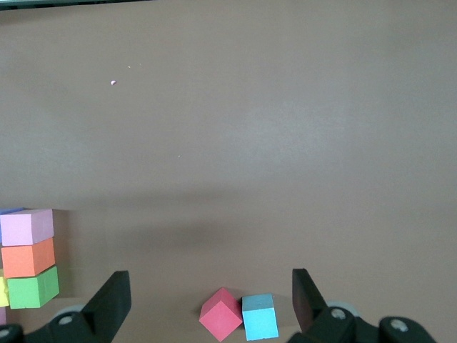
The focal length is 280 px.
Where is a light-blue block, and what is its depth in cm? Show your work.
Pixel: (259, 316)
Opposite edges: (244, 319), (275, 314)
Size in pixels = √((275 - 244)² + (319 - 314)²) = 31 px
True size ≈ 6.0 cm
Depth = focal length · true size / size in pixels = 280 · 6.0 / 31 = 54.2 cm
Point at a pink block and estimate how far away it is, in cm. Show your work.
Pixel: (221, 316)
Opposite edges: (207, 328), (236, 300)
Size in pixels = √((236 - 207)² + (328 - 300)²) = 40 px
True size ≈ 7.7 cm
Depth = focal length · true size / size in pixels = 280 · 7.7 / 40 = 53.9 cm
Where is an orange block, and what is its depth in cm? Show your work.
Pixel: (24, 261)
Opposite edges: (26, 245), (32, 275)
Size in pixels = √((32 - 26)² + (275 - 245)²) = 31 px
True size ≈ 5.9 cm
Depth = focal length · true size / size in pixels = 280 · 5.9 / 31 = 53.3 cm
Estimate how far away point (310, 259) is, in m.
0.564
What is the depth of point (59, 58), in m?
0.562
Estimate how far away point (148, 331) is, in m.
0.584
